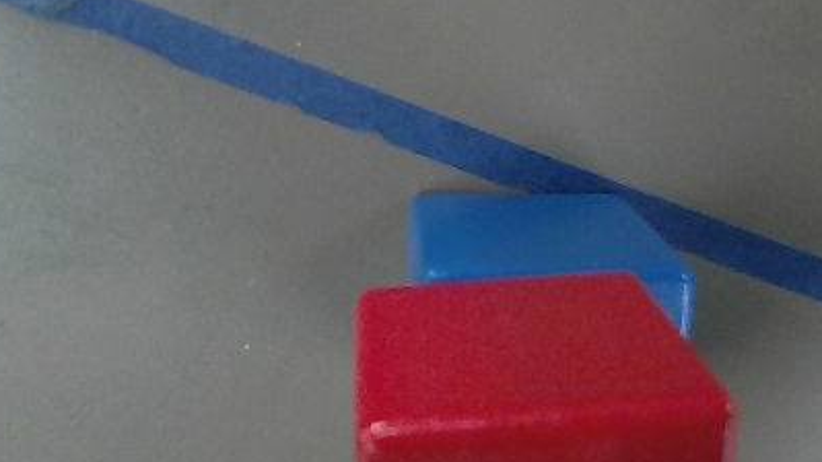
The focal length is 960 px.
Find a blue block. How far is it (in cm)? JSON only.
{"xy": [468, 236], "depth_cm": 18.6}
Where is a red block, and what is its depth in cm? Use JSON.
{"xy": [544, 427], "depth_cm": 12.5}
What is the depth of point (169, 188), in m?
0.204
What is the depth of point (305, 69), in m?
0.199
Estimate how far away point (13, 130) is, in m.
0.197
